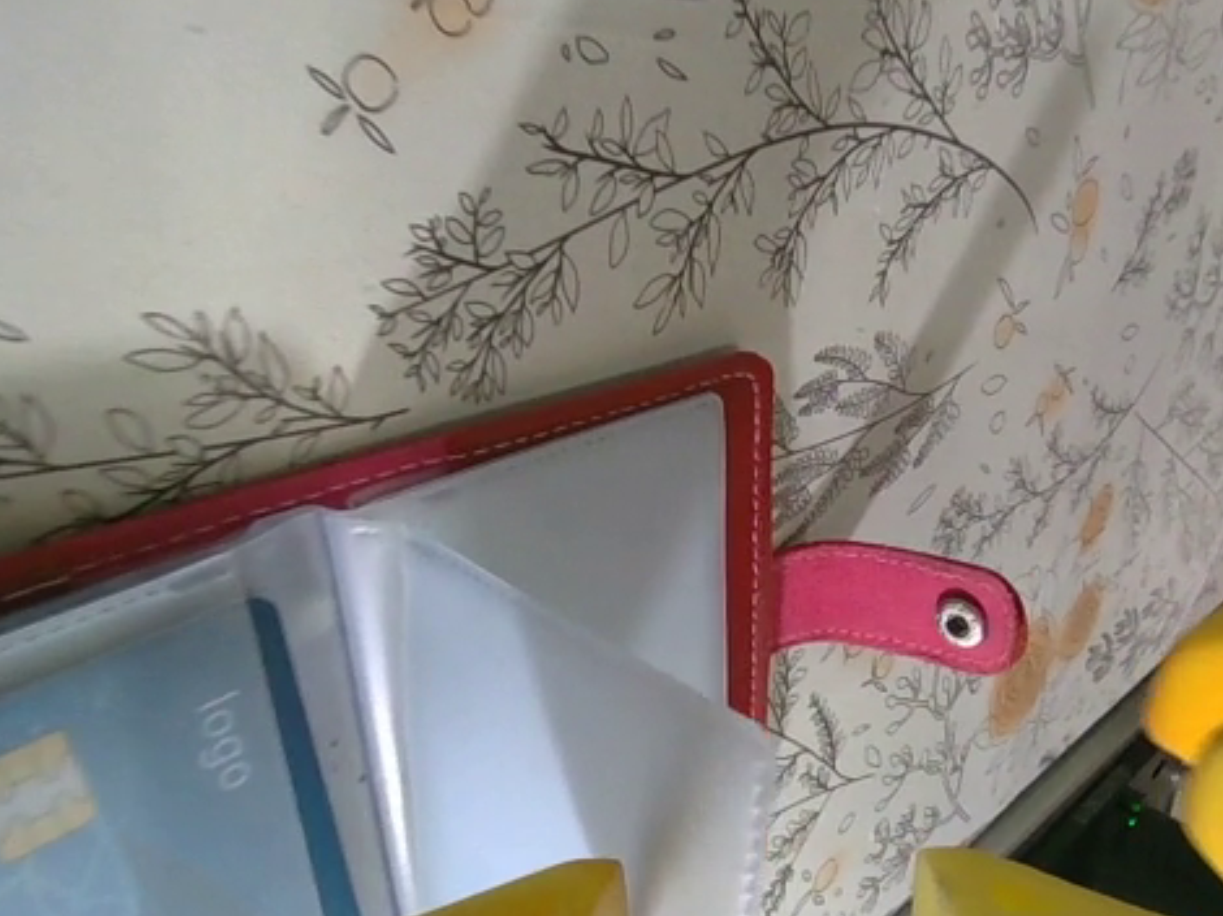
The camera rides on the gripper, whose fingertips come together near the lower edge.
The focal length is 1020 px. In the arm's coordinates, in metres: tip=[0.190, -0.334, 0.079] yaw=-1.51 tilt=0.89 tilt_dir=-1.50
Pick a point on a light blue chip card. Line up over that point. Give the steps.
Light blue chip card: pixel (107, 815)
Spot straight below the gripper: (437, 702)
Error right in the image ≈ -0.035 m
Error up in the image ≈ 0.003 m
Image right, in the arm's axes = (cos(yaw), sin(yaw)) = (cos(-1.51), sin(-1.51)) = (0.061, -0.998)
Image up, in the arm's axes = (-sin(yaw), cos(yaw)) = (0.998, 0.061)
Move = error right × image right + error up × image up = -0.035 × (0.061, -0.998) + 0.003 × (0.998, 0.061) = (0.001, 0.035) m
Goal = tip + move = (0.190, -0.334) + (0.001, 0.035) = (0.191, -0.299) m
Distance to move = √(0.001² + 0.035²) = 0.035 m
Lined up before the move (within 0.02 m)? 0.035 ≥ 0.02, so no
